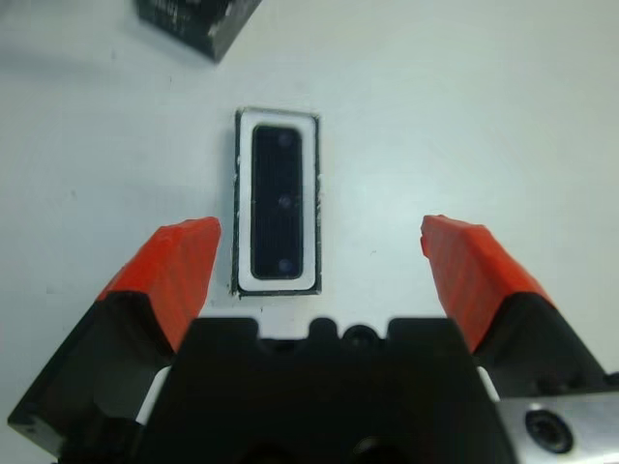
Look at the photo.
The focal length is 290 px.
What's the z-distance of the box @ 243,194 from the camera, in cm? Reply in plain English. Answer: Measured from the camera, the box @ 243,194 is 16.1 centimetres away.
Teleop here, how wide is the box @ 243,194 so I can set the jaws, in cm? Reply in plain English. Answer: The box @ 243,194 has a width of 4.7 centimetres.
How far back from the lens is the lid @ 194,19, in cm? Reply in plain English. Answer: From the viewpoint of this photo, the lid @ 194,19 is 15.9 centimetres away.
